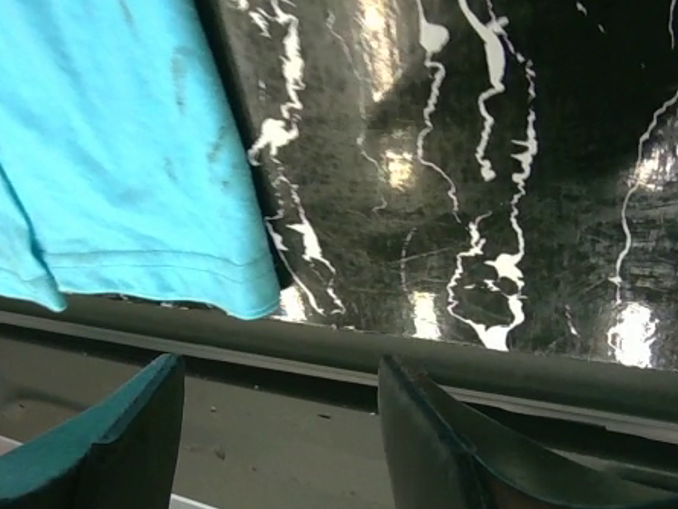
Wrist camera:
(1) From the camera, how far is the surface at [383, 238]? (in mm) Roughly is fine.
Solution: 193
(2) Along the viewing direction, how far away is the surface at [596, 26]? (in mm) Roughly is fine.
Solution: 137
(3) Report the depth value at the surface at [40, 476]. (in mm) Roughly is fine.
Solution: 71
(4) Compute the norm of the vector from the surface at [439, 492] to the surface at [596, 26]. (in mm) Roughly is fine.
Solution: 105
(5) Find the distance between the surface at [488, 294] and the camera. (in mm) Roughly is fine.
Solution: 190
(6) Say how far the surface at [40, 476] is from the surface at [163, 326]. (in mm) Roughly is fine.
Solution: 216
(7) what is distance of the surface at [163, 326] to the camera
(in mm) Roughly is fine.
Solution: 281
